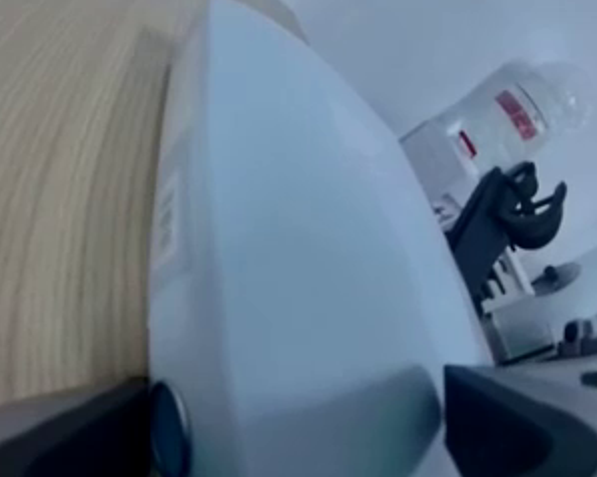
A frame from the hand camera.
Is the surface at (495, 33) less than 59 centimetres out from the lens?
no

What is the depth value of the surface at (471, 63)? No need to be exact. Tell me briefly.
Maybe 91 centimetres.

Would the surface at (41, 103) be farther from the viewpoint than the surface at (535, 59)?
no

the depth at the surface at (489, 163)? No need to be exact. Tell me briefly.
Around 109 centimetres.

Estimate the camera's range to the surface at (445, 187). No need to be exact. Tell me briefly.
111 centimetres or so.

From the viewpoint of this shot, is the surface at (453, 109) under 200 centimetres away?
yes

